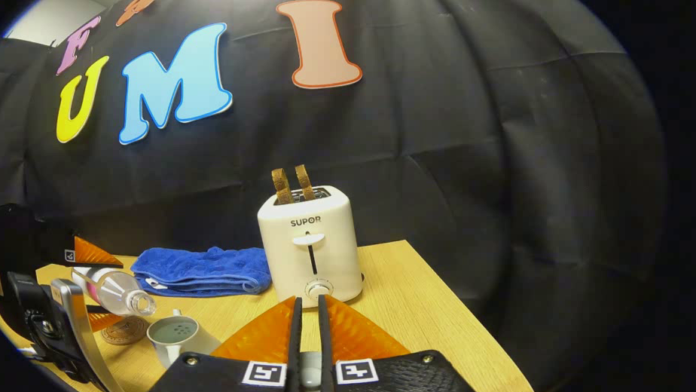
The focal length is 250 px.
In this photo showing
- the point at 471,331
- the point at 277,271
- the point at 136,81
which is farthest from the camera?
the point at 136,81

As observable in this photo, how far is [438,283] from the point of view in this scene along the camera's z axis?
0.327 metres

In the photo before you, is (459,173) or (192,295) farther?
(459,173)

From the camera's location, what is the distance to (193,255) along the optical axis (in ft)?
1.431

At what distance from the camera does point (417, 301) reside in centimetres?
29.3

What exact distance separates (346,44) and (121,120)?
0.624m

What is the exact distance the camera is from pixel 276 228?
0.884 feet

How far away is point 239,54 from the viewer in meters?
0.422

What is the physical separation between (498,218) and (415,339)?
1.115ft

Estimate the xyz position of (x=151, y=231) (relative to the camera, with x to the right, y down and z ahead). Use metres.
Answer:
(-0.492, 0.109, 0.455)

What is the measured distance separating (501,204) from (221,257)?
59.4 centimetres

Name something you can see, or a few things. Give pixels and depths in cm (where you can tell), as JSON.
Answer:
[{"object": "pale teapot lid", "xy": [310, 372]}, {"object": "white toaster", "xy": [309, 246], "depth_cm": 27.4}, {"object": "folded blue towel", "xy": [200, 269], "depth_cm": 37.1}]

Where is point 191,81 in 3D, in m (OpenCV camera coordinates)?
(-0.347, -0.304, 0.407)

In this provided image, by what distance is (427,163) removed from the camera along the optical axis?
495 millimetres

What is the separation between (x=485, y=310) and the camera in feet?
1.500

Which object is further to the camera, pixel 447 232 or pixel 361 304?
pixel 447 232

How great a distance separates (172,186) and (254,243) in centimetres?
24.8

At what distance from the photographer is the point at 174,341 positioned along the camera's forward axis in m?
0.135
